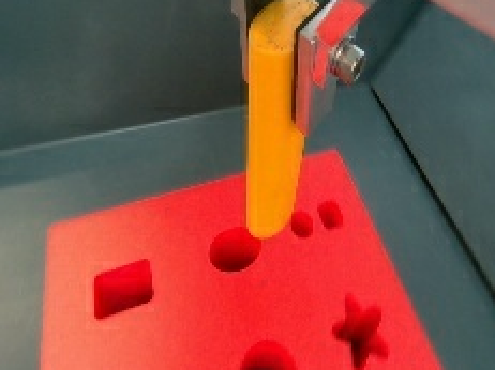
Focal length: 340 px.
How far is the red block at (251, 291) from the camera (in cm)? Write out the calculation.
Actual span ≈ 23.5 cm
Opposite edges: (46, 291), (403, 291)
Span in pixels = 403 − 46 = 357 px
Depth = focal length × actual span ÷ span in pixels = 340 × 23.5 ÷ 357 = 22.4 cm
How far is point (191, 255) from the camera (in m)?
0.229
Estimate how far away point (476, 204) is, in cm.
31.7
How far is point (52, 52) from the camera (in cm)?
28.8
